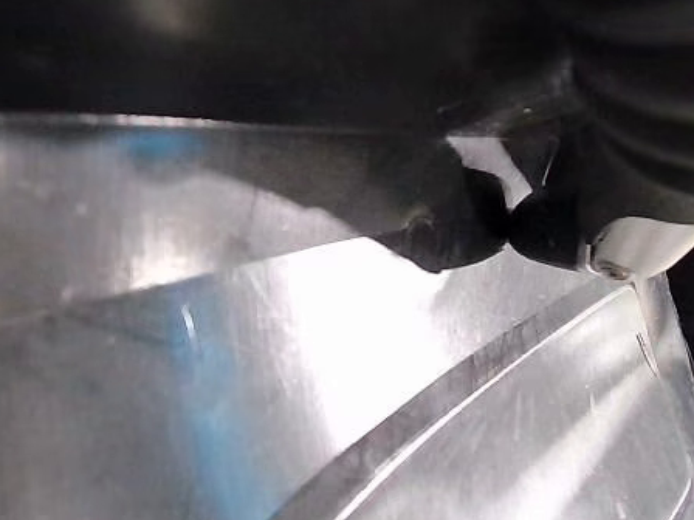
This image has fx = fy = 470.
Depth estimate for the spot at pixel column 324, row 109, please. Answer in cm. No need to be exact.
8 cm
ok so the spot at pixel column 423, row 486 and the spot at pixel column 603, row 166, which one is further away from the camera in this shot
the spot at pixel column 423, row 486
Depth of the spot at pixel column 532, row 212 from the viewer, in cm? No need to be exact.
9 cm
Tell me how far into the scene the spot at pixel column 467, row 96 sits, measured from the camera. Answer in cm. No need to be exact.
8 cm
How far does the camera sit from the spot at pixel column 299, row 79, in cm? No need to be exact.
7 cm
